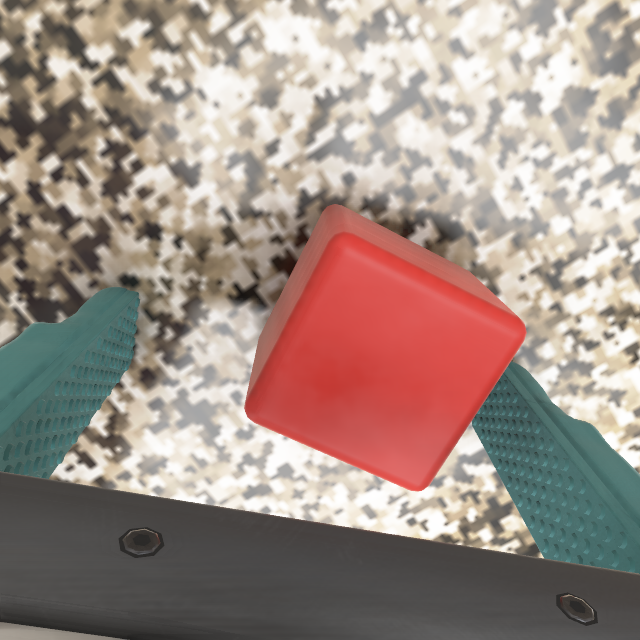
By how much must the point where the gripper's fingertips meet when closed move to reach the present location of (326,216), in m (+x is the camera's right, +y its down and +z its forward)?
(0.004, -0.040, -0.032)

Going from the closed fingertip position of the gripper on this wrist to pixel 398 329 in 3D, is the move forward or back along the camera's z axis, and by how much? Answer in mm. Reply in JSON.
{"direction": "back", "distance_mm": 56}

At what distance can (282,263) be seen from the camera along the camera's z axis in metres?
0.17

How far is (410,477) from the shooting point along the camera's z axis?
0.14m

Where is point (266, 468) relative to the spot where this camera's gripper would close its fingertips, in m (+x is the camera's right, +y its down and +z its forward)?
(-0.016, 0.037, 0.012)

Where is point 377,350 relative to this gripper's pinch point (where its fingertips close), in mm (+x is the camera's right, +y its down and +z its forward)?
(15, -6, -55)

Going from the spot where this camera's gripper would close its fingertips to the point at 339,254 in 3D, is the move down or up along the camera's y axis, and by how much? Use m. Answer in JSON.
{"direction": "up", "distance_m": 0.027}

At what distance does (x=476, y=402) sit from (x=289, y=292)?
5.4 centimetres

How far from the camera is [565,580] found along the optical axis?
0.241 ft

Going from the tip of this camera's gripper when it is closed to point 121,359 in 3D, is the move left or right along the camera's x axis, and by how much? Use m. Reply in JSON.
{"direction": "left", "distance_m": 0.055}

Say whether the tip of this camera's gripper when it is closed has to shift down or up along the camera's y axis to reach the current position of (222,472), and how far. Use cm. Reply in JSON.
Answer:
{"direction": "down", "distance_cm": 3.8}

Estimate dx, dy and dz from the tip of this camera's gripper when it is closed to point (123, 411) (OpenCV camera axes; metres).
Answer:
(-0.061, 0.016, 0.004)

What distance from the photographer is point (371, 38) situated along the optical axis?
15.6cm

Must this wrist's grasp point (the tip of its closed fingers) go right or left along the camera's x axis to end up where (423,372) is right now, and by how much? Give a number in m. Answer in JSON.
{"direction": "right", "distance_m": 0.025}

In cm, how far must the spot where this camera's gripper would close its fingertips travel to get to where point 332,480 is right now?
4.4

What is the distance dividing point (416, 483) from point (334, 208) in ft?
0.24

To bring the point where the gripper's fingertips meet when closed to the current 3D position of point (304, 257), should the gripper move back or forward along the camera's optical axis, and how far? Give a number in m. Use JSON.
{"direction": "back", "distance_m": 0.028}

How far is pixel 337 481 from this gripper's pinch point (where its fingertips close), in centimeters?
4.5

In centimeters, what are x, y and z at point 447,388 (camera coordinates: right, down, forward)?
(2.9, 1.5, 13.4)

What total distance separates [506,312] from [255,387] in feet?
0.19
